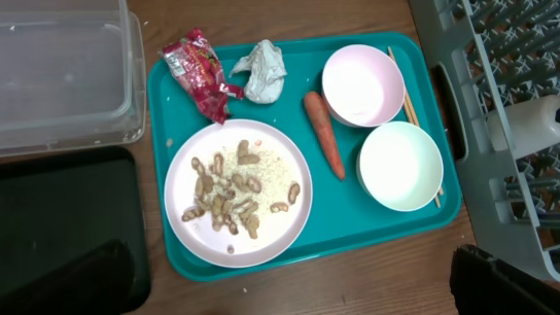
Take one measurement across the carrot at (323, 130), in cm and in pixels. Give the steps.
Actual span ≈ 12.8 cm
Edge pixels: (310, 91), (340, 179)
Apparent span = √((340 − 310)² + (179 − 91)²) = 93 px
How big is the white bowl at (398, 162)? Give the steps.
Actual span ≈ 11.8 cm
Edge pixels: (363, 147), (440, 186)
Apparent span = √((440 − 363)² + (186 − 147)²) = 86 px
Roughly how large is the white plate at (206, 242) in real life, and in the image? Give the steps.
Actual span ≈ 18.7 cm
Edge pixels: (238, 119), (238, 267)
Apparent span = 267 − 119 = 148 px
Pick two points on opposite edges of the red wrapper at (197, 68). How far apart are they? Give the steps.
Actual span ≈ 11.1 cm
Edge pixels: (178, 41), (226, 109)
Apparent span = √((226 − 178)² + (109 − 41)²) = 83 px
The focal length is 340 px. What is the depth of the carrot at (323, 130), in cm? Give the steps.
Depth = focal length × actual span ÷ apparent span = 340 × 12.8 ÷ 93 = 46.8 cm
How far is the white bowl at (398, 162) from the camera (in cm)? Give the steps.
Depth = focal length × actual span ÷ apparent span = 340 × 11.8 ÷ 86 = 46.7 cm
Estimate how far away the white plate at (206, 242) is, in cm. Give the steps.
Depth = focal length × actual span ÷ apparent span = 340 × 18.7 ÷ 148 = 43.0 cm
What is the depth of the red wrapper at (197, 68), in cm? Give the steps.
Depth = focal length × actual span ÷ apparent span = 340 × 11.1 ÷ 83 = 45.5 cm
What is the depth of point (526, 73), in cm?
52.8
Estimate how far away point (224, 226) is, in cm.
42.6
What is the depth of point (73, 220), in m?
0.40
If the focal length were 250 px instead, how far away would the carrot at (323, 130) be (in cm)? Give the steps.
Depth = focal length × actual span ÷ apparent span = 250 × 12.8 ÷ 93 = 34.4 cm
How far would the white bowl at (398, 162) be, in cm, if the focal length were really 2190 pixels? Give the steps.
Depth = focal length × actual span ÷ apparent span = 2190 × 11.8 ÷ 86 = 300.5 cm
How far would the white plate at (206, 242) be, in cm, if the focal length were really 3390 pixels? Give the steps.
Depth = focal length × actual span ÷ apparent span = 3390 × 18.7 ÷ 148 = 428.3 cm
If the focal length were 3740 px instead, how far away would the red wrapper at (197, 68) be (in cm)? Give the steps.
Depth = focal length × actual span ÷ apparent span = 3740 × 11.1 ÷ 83 = 500.2 cm
